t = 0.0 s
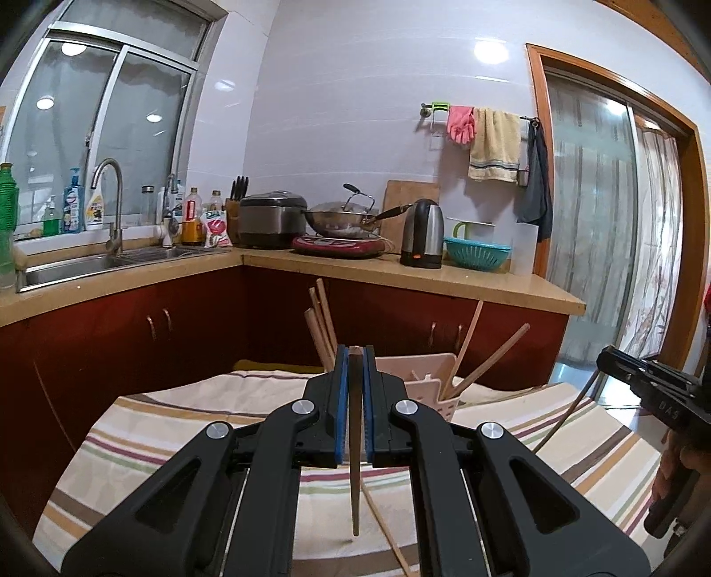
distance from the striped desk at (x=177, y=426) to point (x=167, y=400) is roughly 92mm
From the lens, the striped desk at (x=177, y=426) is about 324mm away.
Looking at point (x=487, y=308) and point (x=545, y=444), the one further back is point (x=487, y=308).
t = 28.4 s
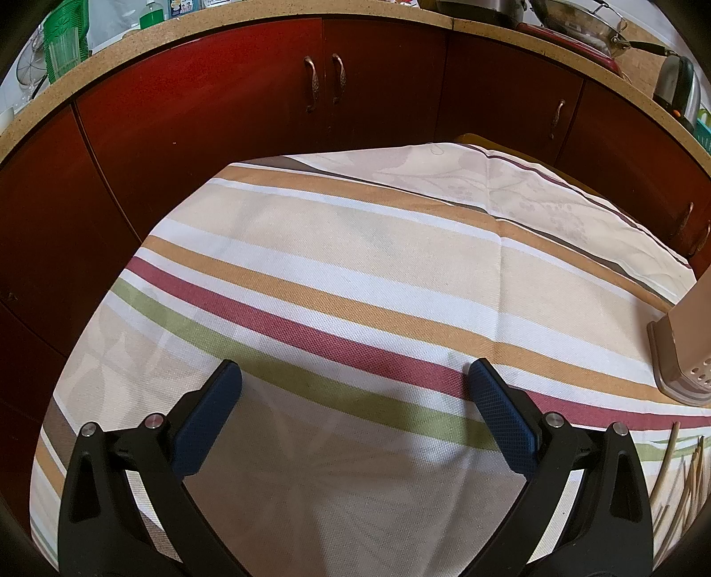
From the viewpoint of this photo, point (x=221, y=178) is 207mm away.
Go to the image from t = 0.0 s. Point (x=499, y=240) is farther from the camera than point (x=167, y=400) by 741mm.
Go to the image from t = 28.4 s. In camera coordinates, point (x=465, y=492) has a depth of 82mm.
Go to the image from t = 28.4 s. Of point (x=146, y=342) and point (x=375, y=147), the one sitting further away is point (x=375, y=147).
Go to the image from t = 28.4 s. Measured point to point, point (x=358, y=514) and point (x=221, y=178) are 254mm apart.
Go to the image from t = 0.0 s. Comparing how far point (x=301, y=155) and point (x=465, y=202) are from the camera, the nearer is point (x=465, y=202).
